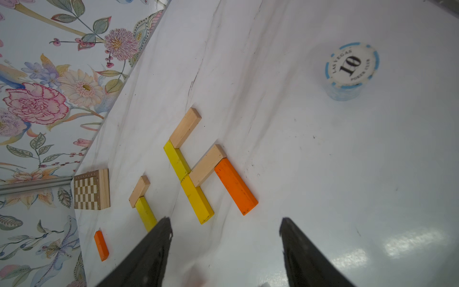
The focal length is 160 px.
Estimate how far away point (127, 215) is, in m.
0.472
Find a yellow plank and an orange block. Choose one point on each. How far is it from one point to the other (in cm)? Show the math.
Yellow plank: at (177, 160), depth ≈ 34.6 cm
Orange block: at (246, 201), depth ≈ 25.8 cm
Difference in the image plane ≈ 14.5 cm
Depth difference = 34.6 - 25.8 = 8.8 cm
Straight-line distance = sqrt(difference in the image plane^2 + depth difference^2) = sqrt(14.5^2 + 8.8^2) = 17.0 cm
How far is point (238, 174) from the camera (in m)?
0.282
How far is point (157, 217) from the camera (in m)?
0.398
